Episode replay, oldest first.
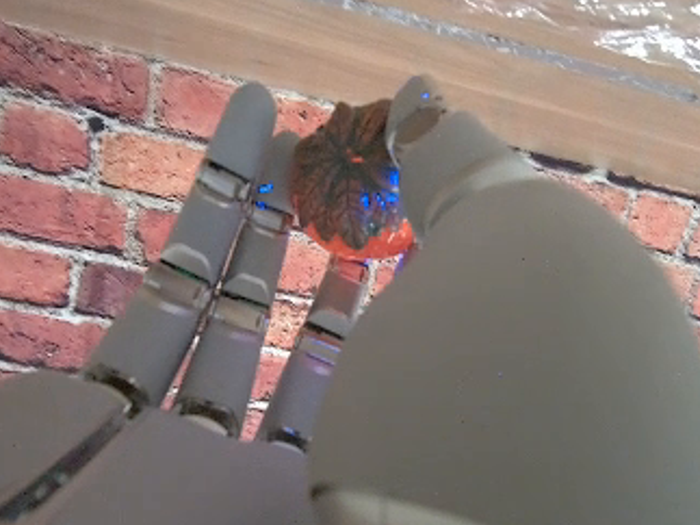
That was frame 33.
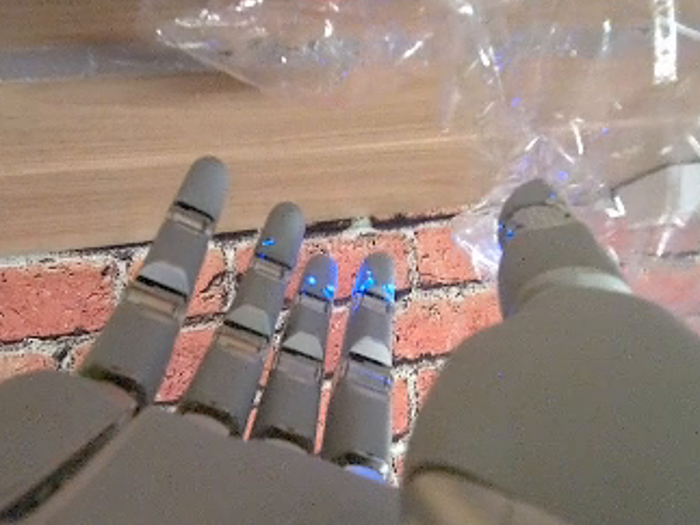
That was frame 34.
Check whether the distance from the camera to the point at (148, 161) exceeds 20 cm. yes
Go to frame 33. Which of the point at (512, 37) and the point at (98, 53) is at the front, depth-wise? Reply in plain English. It looks like the point at (512, 37) is nearer.
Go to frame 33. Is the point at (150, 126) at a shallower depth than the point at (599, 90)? no
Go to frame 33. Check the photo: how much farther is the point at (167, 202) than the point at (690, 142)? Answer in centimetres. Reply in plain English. 10.2 cm behind.
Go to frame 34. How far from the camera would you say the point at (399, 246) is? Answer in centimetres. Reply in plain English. The depth is 50.4 cm.
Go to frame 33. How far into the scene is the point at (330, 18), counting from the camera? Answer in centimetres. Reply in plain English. Roughly 32.4 cm.
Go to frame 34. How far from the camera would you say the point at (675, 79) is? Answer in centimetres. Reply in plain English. That's 31.3 cm.
